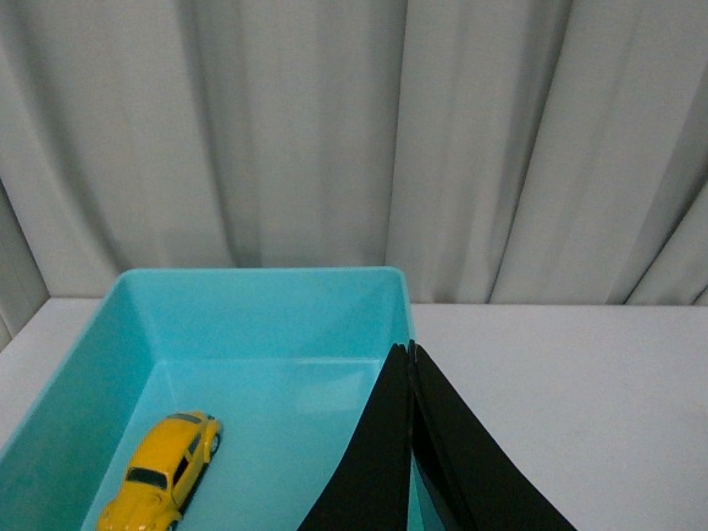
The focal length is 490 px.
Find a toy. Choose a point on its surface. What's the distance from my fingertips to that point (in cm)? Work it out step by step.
Where the fingertips would meet: at (396, 347), depth ≈ 10.2 cm
Toy: at (165, 466), depth ≈ 32.3 cm
Ahead = object depth − fingertip depth = 32.3 − 10.2 = 22.1 cm
Right of the fingertips ≈ -13.5 cm
Down from the fingertips ≈ 12.7 cm
Total distance = √(ahead² + right² + down²) = √(22.1² + (-13.5)² + 12.7²) = 28.8 cm
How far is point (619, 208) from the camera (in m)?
0.461
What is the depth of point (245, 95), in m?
0.416
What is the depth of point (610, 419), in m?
0.422
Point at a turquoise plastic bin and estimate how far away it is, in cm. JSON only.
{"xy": [276, 353], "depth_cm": 45.8}
